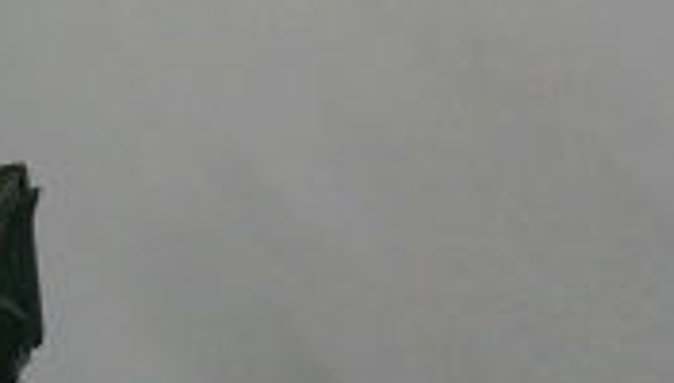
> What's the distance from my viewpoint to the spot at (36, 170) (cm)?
~20.5 cm.
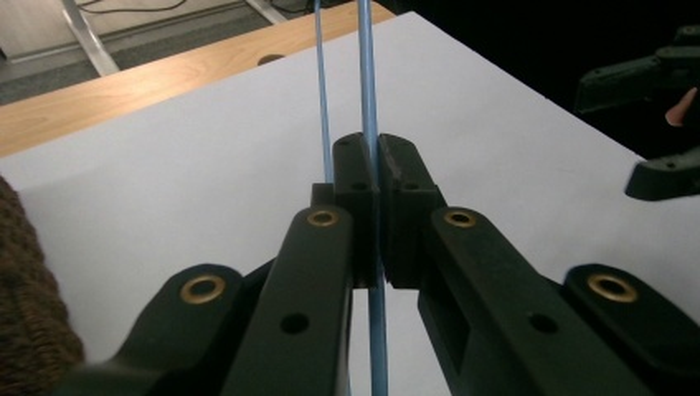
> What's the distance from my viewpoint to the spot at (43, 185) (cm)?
~30.0 cm.
